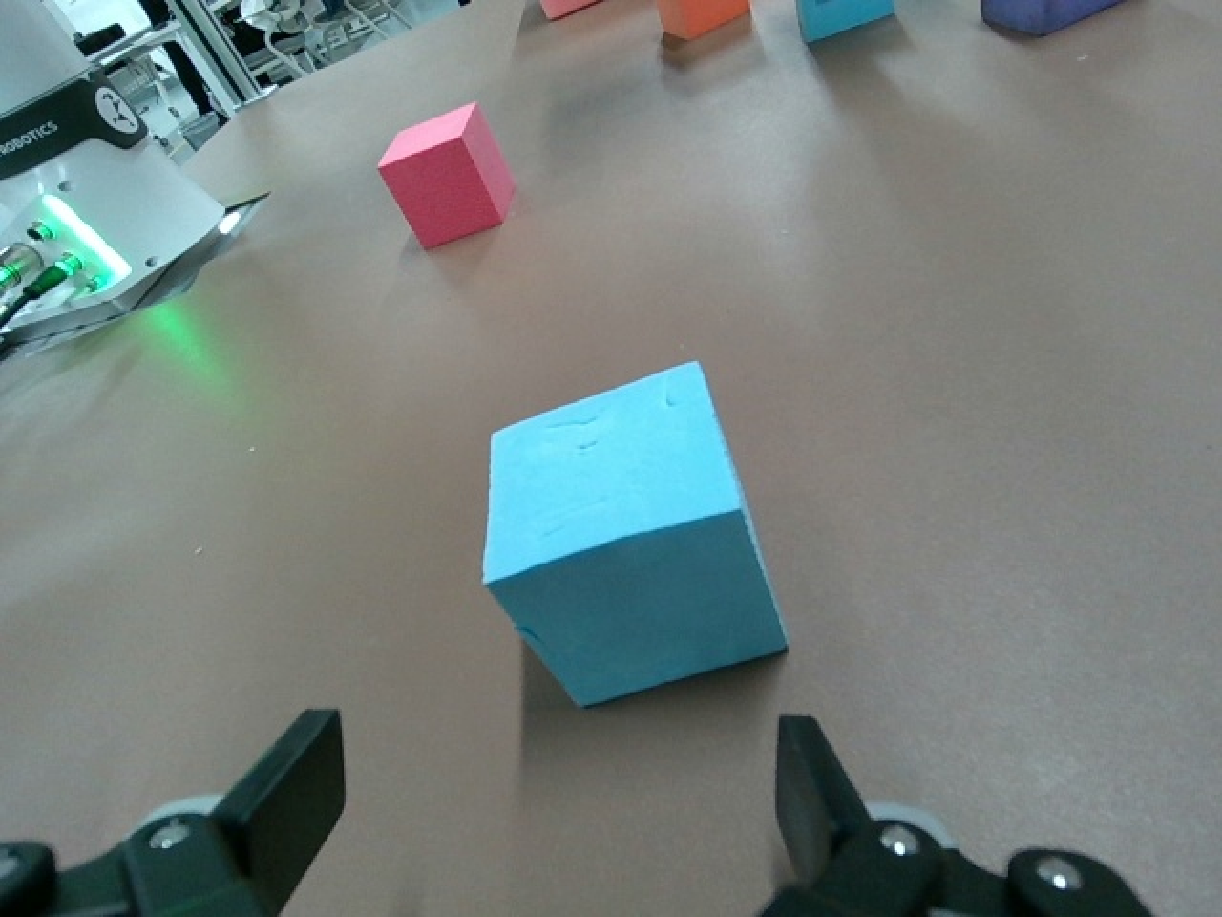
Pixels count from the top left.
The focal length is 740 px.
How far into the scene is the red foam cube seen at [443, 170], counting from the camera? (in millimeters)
451
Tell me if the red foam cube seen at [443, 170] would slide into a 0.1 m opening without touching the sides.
Yes
